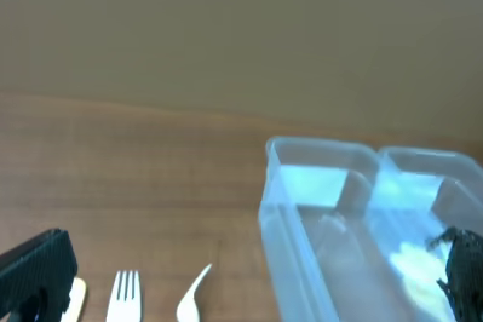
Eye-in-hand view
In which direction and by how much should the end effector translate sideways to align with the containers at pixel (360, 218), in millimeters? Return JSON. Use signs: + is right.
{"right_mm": 120}

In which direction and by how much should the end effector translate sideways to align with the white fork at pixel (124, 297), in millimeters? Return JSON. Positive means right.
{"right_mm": -115}

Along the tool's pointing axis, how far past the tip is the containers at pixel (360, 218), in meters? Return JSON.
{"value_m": 0.306}

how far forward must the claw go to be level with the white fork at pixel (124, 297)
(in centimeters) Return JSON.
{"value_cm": 15.2}

